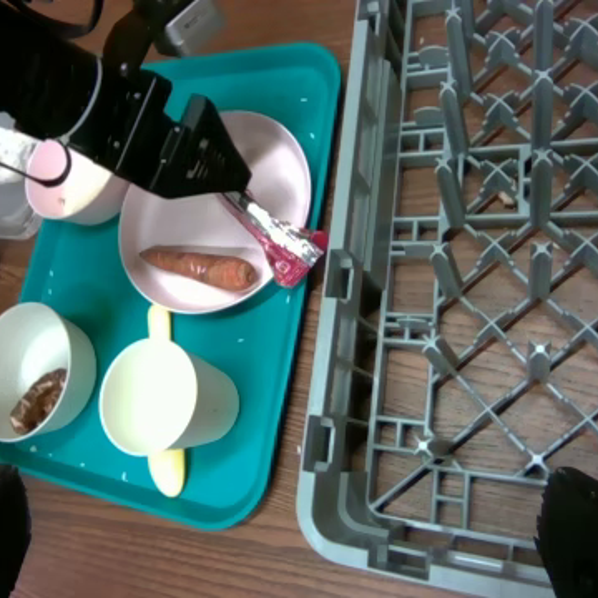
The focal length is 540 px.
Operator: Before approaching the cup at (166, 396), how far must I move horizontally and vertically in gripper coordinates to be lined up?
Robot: Left by 79 millimetres and down by 140 millimetres.
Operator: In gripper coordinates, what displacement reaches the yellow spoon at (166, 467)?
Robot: Left by 92 millimetres, down by 224 millimetres and forward by 253 millimetres.
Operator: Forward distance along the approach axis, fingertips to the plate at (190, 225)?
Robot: 394 millimetres.
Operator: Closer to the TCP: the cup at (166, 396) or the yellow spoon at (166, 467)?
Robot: The cup.
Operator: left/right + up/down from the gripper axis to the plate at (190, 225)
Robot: Left by 85 millimetres and down by 71 millimetres.
